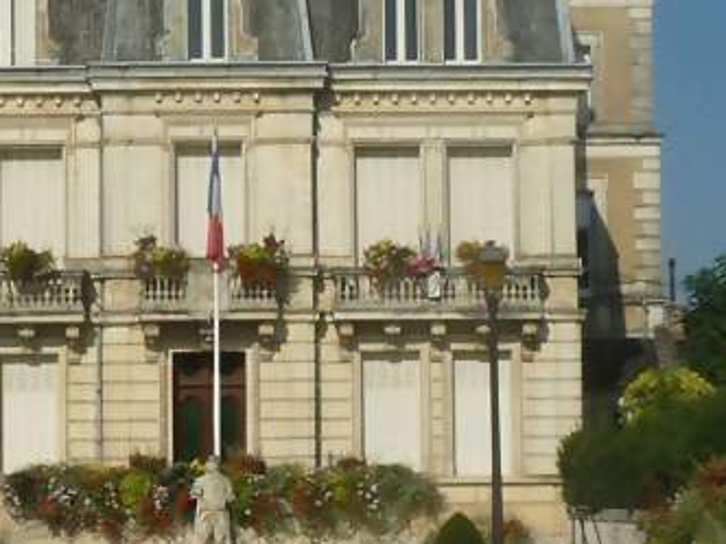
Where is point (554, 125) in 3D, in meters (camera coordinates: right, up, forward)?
(3.43, 2.63, 41.15)

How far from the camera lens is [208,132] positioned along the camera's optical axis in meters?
40.5

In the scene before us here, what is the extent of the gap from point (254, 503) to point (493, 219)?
8.61m

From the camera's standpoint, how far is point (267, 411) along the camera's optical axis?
4036 centimetres

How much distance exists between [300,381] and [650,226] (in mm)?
12868

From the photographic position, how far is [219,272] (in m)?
38.8

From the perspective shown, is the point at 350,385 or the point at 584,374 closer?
the point at 350,385

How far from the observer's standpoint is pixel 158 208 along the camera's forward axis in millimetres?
40345

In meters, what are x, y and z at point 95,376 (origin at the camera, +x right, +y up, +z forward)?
(-4.76, -1.87, 40.48)

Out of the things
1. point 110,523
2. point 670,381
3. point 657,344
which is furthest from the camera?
point 657,344

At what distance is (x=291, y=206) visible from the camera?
40674 mm

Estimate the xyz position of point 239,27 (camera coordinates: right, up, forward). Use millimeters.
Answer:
(-2212, 4385, 40845)

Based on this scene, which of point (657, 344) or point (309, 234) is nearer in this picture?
point (309, 234)

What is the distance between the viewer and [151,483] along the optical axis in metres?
35.5

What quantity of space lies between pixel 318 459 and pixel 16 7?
9846mm

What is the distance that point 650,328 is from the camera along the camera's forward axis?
5064cm

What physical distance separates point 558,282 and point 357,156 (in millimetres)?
4275

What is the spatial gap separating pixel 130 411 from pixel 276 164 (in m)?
5.10

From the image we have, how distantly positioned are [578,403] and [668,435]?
418cm

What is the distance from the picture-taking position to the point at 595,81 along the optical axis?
167 feet

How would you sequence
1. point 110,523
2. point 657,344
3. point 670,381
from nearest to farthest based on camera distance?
point 110,523 < point 670,381 < point 657,344

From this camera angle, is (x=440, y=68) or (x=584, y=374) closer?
(x=440, y=68)

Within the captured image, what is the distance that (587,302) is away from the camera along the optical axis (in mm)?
50096
